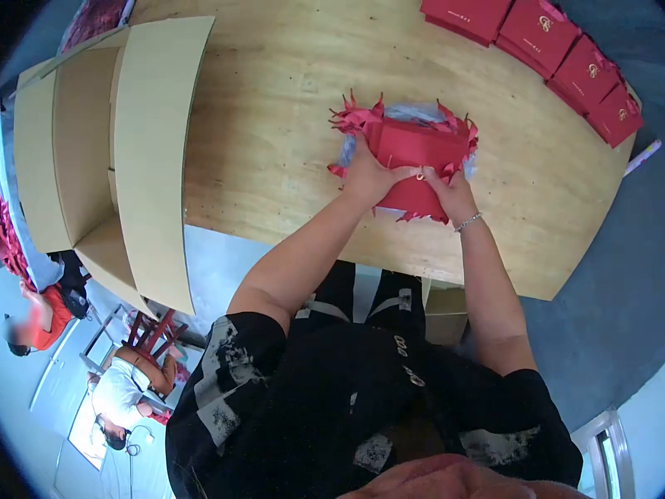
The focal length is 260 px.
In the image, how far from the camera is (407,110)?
16.19 inches

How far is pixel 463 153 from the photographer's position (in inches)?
14.53

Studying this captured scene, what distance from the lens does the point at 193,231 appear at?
51.64 inches

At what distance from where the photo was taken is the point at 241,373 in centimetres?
19.4

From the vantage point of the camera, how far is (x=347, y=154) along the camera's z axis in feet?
1.572

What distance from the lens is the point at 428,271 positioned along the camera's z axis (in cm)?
66.6

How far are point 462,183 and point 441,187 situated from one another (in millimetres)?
42

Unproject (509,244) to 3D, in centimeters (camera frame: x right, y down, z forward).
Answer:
(47.6, -1.4, 57.4)

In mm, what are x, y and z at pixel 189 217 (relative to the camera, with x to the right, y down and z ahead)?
(-415, -92, 655)

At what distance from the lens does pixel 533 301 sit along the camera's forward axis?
2.393 ft

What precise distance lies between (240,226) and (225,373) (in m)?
0.507

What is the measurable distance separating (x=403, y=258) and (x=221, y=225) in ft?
1.650

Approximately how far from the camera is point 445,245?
0.609m

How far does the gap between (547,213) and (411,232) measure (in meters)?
0.401

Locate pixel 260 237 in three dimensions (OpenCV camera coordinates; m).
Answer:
(-0.191, -0.030, 0.658)

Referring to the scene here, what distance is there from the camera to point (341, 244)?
14.79 inches
